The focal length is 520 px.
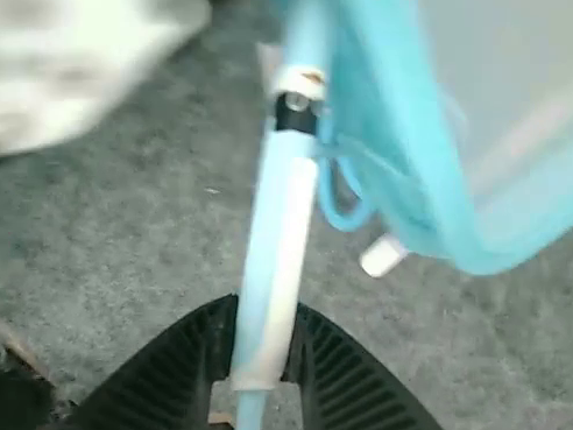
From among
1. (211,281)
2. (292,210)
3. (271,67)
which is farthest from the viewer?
(211,281)

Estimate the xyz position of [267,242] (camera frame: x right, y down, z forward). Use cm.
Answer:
(-0.5, 0.7, 12.6)

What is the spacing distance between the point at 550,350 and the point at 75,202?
8.62 inches

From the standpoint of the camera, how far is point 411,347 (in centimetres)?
23.9

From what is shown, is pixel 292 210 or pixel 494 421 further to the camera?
pixel 494 421

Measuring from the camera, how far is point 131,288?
0.232m

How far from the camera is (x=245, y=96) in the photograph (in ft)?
0.665

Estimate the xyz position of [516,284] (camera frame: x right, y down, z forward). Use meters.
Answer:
(0.100, 0.030, 0.226)

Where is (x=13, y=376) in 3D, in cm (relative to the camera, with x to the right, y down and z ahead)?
(-12.5, 7.4, 24.2)

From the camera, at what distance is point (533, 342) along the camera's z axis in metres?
0.236

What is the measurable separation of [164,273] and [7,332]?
3.15 inches

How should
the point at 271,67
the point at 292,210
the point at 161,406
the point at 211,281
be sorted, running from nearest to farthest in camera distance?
1. the point at 161,406
2. the point at 292,210
3. the point at 271,67
4. the point at 211,281

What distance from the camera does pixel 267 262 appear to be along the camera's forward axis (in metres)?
0.125

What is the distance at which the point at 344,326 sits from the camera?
0.774ft

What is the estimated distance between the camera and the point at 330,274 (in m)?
0.227

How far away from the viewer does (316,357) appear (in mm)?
111

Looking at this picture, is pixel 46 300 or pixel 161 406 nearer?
pixel 161 406

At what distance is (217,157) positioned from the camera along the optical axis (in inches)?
8.30

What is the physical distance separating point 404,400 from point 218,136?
139mm

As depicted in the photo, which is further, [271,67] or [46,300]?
[46,300]

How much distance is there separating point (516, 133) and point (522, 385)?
0.396 ft

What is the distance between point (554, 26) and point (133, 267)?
0.191 meters
